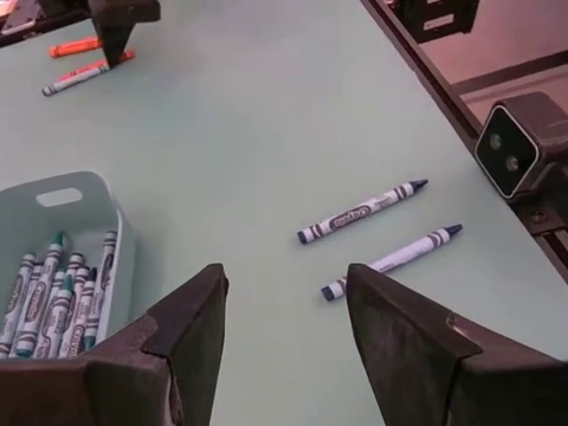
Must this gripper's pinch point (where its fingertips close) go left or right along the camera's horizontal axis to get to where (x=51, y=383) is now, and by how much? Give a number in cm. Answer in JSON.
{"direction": "left", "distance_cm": 2.2}

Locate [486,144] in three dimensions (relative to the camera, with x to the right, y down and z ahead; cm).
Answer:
(12.7, -4.3, 25.2)

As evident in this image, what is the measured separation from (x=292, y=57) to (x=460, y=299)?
0.898 feet

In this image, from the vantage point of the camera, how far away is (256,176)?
0.985ft

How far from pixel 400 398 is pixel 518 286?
0.176m

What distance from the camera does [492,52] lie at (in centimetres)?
173.5

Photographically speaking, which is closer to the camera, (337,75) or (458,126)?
(458,126)

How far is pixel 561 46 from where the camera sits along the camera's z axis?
66.30 inches

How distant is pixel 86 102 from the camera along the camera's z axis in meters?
0.401

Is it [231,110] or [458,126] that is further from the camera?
[231,110]

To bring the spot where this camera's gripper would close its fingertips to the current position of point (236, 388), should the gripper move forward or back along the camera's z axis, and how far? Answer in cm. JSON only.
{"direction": "forward", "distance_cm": 9.6}

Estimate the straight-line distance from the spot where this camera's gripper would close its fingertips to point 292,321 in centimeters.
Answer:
12.3

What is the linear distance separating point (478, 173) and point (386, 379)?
0.224 m

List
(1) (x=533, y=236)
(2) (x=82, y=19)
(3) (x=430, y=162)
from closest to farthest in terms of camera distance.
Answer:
(1) (x=533, y=236), (3) (x=430, y=162), (2) (x=82, y=19)

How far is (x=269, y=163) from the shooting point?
0.306 m

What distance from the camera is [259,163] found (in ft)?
1.009

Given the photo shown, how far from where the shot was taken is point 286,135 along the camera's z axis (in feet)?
1.054

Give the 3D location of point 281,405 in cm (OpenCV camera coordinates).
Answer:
(-0.2, 10.0, 19.7)

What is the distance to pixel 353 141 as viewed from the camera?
0.306 m

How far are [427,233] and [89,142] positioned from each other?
0.312 m

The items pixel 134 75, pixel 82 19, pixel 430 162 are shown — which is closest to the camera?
pixel 430 162

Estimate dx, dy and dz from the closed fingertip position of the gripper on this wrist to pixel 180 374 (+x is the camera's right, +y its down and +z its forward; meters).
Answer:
(-0.018, 0.007, -0.048)

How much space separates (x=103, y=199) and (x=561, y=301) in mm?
283

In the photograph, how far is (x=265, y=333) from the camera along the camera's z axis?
0.732 feet

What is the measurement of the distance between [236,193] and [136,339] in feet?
0.766

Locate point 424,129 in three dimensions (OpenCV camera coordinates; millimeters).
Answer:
(106, -64, 303)
